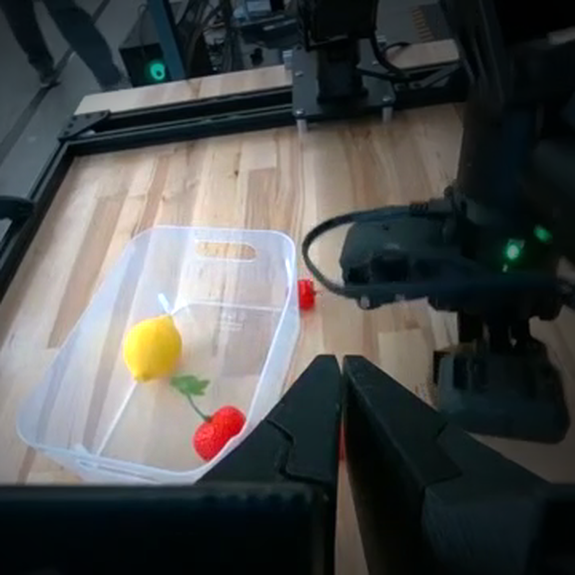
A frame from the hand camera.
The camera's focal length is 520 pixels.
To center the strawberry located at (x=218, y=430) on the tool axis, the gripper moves 7.1cm to the left and 16.6cm down.
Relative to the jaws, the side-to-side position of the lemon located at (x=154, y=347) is 13.0cm to the left.
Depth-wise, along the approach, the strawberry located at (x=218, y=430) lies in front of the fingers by 22.2cm.
